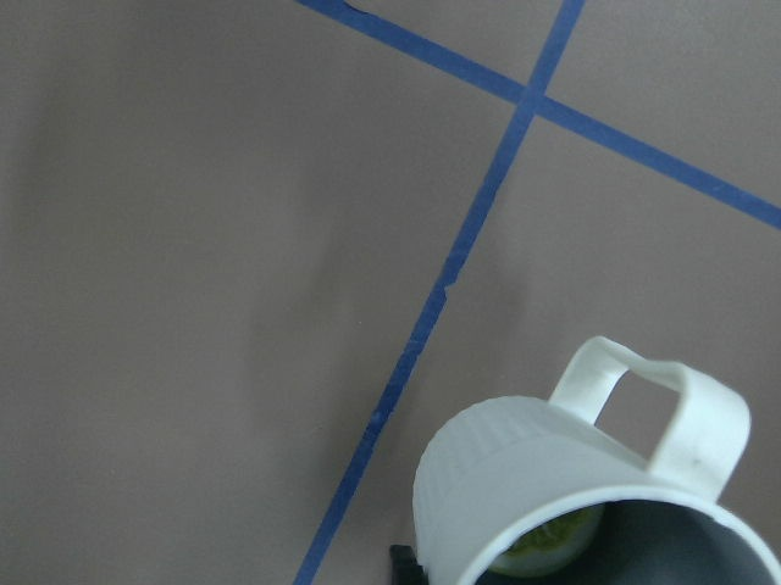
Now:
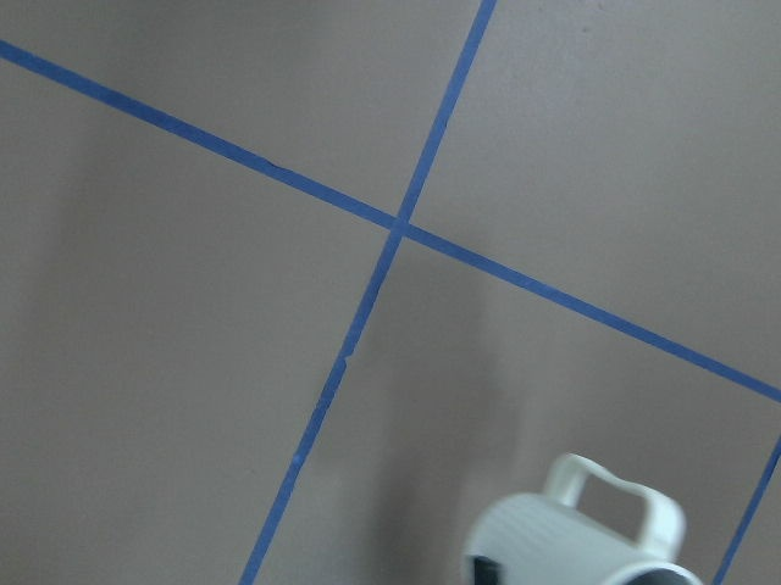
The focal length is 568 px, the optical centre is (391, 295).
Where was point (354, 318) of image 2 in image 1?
[459, 232]
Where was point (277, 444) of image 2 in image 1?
[352, 396]
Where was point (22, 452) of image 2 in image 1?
[39, 389]
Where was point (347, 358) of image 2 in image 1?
[447, 288]
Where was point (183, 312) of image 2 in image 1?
[231, 217]
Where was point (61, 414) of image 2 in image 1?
[83, 344]
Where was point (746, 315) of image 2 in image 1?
out of view
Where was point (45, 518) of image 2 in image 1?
[70, 470]
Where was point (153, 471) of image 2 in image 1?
[196, 421]
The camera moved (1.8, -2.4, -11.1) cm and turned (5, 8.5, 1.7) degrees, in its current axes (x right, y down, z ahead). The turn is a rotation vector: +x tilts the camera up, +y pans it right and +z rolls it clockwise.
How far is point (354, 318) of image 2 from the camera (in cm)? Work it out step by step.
In image 1: (459, 232)
Lens distortion: small
Without the rotation = (459, 232) rotated by (-5, -8.5, -1.7) degrees = (373, 281)
Disparity in y = 281 - 318 = -37 px
Pixels from centre = 281 - 295 = -14 px
Depth = (focal length * move down - pixels from centre * move ahead) / disparity = (568 * (-2.4) - (-14) * (-11.1)) / (-37) = (-1363.2 - 155.4) / (-37) = -1518.6 / (-37) = 41.0 cm
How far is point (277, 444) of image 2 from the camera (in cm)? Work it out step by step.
In image 1: (352, 396)
Lens distortion: small
Without the rotation = (352, 396) rotated by (-5, -8.5, -1.7) degrees = (268, 453)
Disparity in x = 268 - 277 = -9 px, too small to triangulate
Estimated depth: about 41.2 cm
